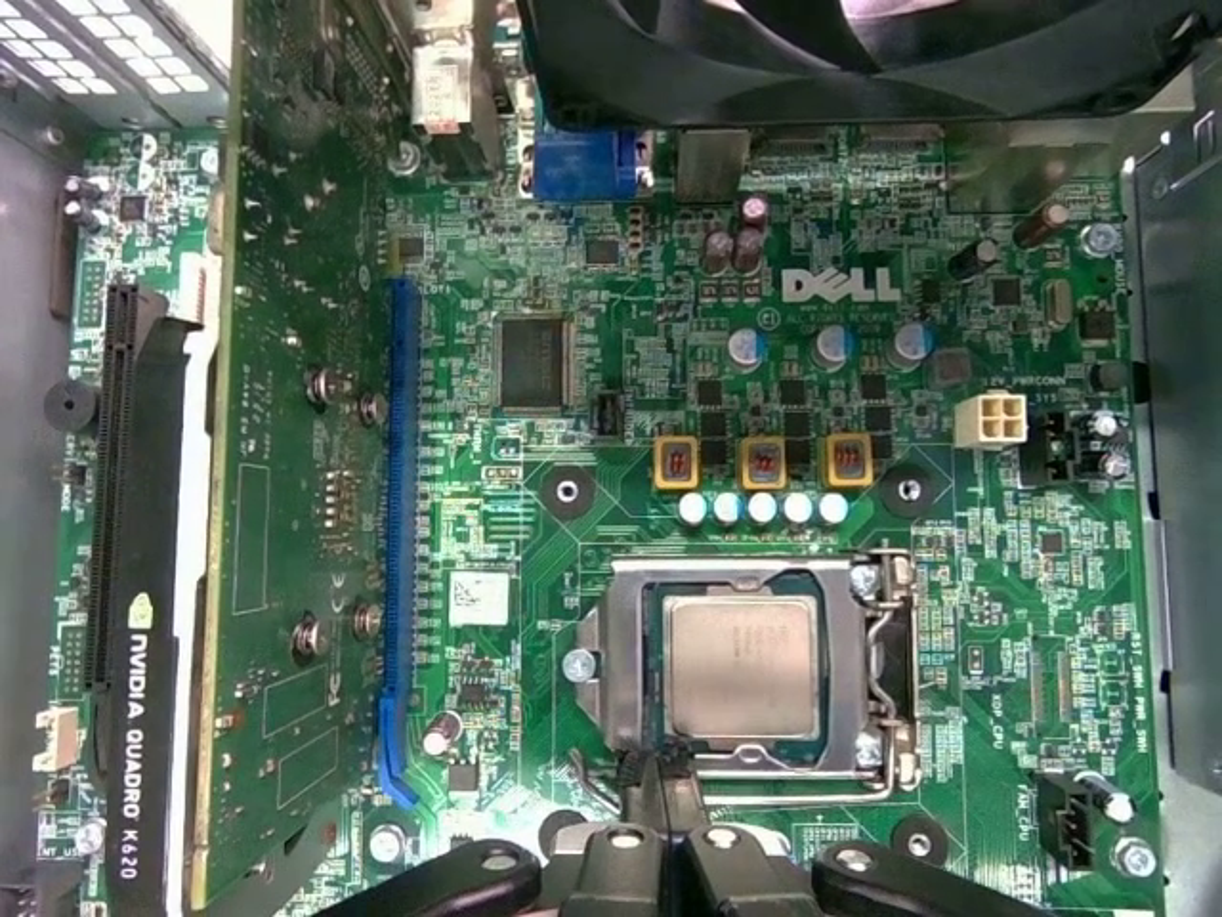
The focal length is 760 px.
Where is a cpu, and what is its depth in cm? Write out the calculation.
Location: (745, 660)
Edges: (665, 668), (818, 668)
Size in pixels = 818 - 665 = 153 px
Physical size ≈ 3.2 cm
Depth = focal length * physical size / size in pixels = 760 * 3.2 / 153 = 15.9 cm
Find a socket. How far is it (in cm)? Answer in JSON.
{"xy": [621, 669], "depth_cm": 16.1}
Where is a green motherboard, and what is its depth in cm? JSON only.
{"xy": [993, 633], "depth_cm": 16.1}
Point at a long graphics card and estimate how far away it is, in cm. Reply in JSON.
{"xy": [289, 383], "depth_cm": 11.6}
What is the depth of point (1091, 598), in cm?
16.1
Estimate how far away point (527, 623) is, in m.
0.167
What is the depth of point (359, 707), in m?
0.143
